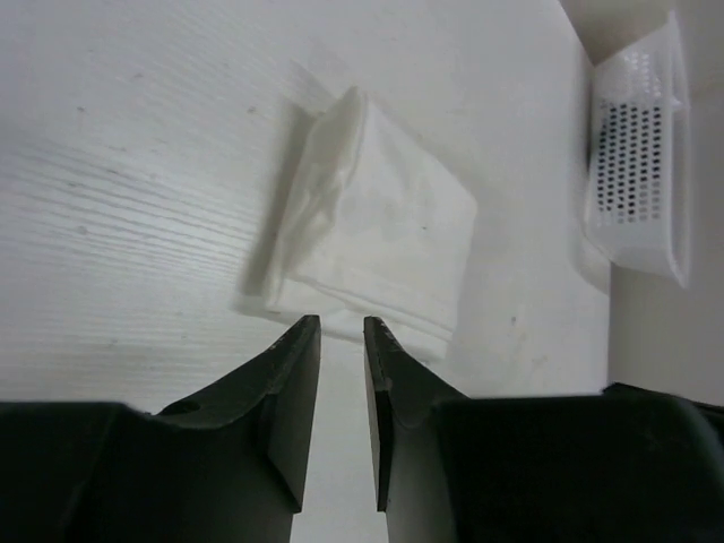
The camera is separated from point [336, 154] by 9 inches.
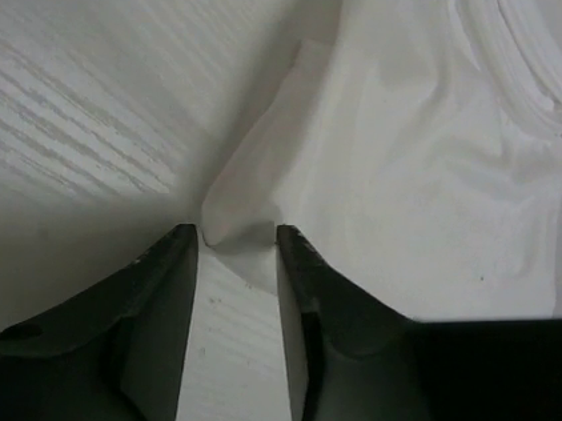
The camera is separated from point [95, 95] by 5 inches.
